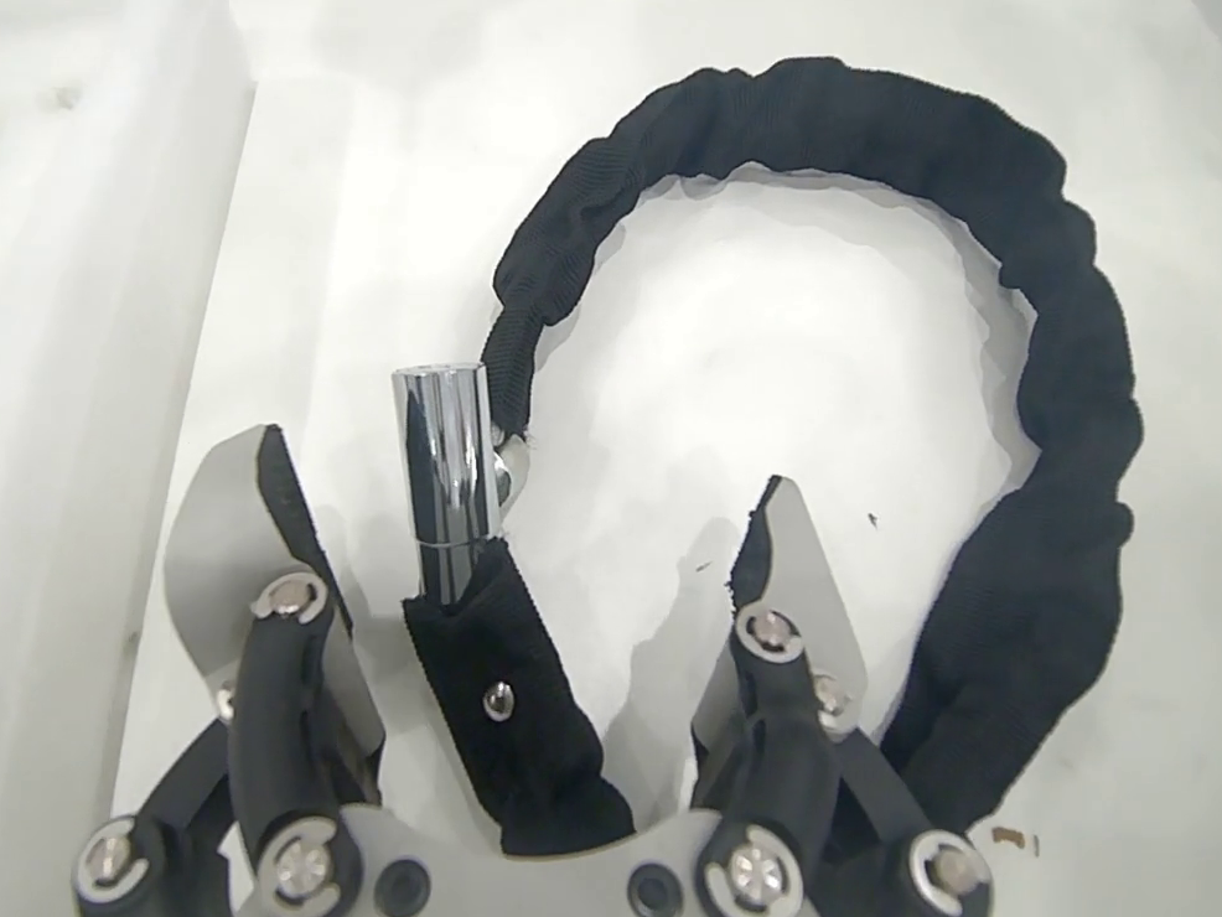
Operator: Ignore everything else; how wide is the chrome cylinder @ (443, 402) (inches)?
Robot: Measured across, the chrome cylinder @ (443, 402) comes to 0.7 inches.
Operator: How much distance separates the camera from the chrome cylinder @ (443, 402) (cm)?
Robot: The range from the camera to the chrome cylinder @ (443, 402) is 11.1 centimetres.
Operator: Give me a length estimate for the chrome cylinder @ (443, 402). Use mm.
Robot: The object referred to as the chrome cylinder @ (443, 402) is roughly 44 millimetres long.
